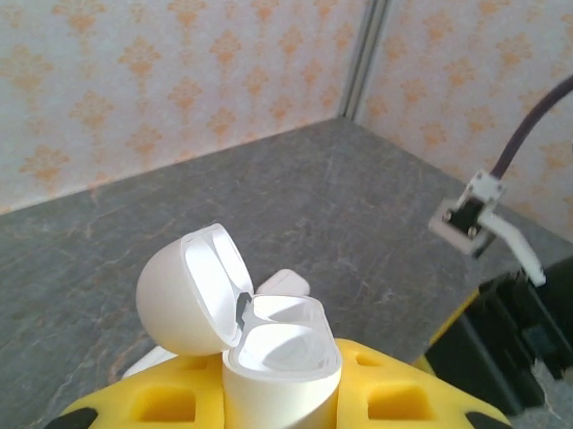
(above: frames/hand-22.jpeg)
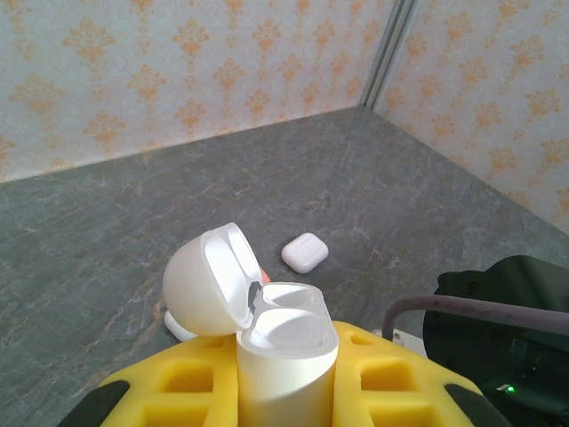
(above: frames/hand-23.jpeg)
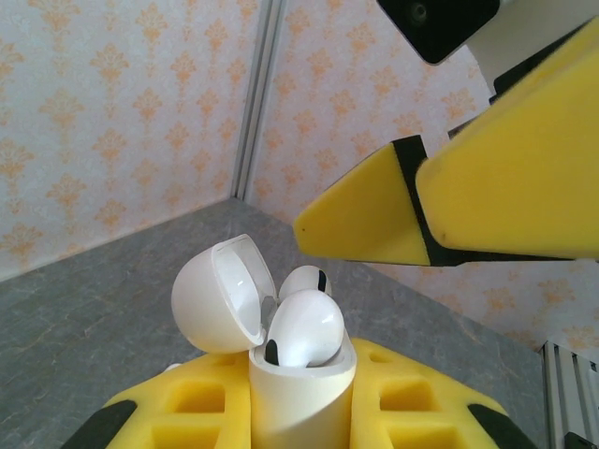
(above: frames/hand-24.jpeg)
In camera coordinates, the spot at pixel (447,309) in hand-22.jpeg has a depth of 49.4 centimeters.
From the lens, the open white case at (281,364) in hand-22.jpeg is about 7.0 centimeters away.
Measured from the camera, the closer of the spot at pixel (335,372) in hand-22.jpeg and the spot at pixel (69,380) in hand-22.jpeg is the spot at pixel (335,372) in hand-22.jpeg.
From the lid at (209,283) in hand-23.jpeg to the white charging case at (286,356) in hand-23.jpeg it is 1.9 centimeters.
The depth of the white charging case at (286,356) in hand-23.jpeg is 6.3 centimeters.
